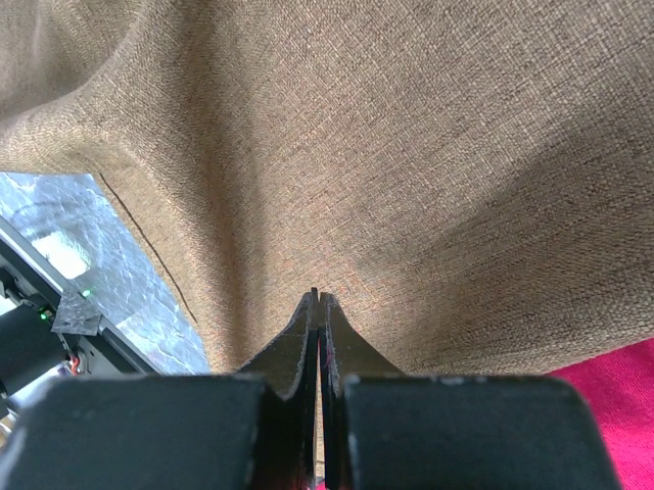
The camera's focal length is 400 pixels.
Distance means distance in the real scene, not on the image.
line length point (284, 282) to point (527, 275) - 11 cm
viewer distance to point (479, 33) - 11 cm
farther object (point (565, 342) | point (284, 282)) - point (284, 282)
estimated depth of point (94, 274) - 30 cm
